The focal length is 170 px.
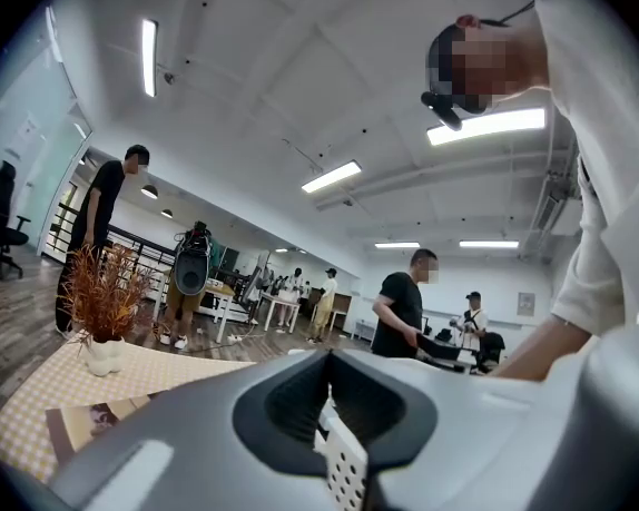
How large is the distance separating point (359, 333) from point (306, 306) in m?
1.960

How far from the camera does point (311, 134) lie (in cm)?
252.5

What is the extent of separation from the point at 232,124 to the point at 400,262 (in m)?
5.330

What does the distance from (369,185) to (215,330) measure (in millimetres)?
3791

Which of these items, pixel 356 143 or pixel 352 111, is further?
pixel 356 143

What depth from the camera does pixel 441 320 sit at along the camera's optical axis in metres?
3.564

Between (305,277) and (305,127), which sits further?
(305,277)

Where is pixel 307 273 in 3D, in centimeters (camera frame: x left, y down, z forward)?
(40.5, 61.5, 575.5)

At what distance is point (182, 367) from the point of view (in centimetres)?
34.9

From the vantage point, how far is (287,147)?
9.440 feet

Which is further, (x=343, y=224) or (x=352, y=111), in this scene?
(x=343, y=224)

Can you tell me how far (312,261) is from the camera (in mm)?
5821

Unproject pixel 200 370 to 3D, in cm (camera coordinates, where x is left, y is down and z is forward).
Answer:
(36.6, 34.5, 38.7)

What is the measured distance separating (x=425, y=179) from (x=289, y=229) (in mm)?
2946

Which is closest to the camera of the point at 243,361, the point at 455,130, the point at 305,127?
the point at 455,130

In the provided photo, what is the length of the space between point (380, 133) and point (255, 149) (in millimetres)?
2435

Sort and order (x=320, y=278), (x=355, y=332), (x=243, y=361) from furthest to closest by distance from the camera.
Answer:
(x=320, y=278) → (x=355, y=332) → (x=243, y=361)

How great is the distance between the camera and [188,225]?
484.0 centimetres

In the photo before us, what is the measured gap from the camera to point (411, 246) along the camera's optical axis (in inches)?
139.32

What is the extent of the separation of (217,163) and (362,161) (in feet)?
8.964

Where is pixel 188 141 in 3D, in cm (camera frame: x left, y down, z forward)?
(242.9, -214.5, 236.0)

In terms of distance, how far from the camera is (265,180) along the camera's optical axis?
11.338ft

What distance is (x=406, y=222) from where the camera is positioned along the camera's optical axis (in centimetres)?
374.1
